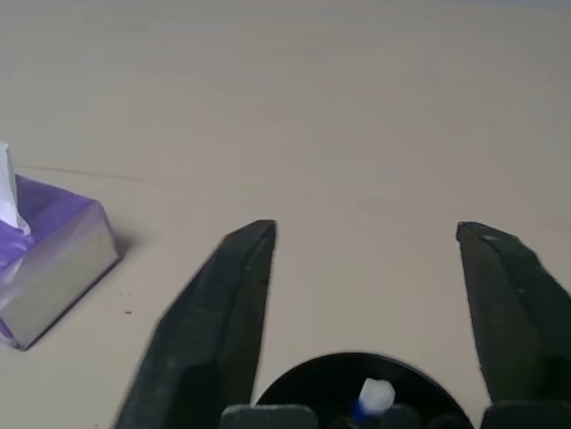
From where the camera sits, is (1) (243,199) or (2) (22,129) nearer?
(1) (243,199)

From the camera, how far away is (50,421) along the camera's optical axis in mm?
307

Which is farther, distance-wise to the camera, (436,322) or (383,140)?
(383,140)

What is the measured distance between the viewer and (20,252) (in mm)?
326

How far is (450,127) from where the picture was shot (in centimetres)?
54.3

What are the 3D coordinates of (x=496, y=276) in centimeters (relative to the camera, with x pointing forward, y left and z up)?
(10.0, -4.3, -1.3)

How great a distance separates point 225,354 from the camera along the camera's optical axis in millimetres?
81

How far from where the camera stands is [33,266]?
0.335 metres

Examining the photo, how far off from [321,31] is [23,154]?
46.0 centimetres

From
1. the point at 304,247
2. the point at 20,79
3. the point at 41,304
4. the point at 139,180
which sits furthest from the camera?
the point at 20,79

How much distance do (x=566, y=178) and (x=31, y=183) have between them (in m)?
0.469

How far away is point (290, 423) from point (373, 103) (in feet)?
1.826

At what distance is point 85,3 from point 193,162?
569 millimetres

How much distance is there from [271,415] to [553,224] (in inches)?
16.72

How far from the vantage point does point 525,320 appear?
0.280 feet

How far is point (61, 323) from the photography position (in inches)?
14.19

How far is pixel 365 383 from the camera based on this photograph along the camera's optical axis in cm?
19.7

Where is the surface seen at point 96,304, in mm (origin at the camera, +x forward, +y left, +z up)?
(372, 137, -65)

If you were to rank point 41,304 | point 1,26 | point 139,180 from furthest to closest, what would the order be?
point 1,26 → point 139,180 → point 41,304

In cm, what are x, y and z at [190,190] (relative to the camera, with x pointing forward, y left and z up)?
(47.1, 8.8, 2.3)

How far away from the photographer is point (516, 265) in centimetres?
9.9

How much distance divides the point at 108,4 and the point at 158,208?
599mm
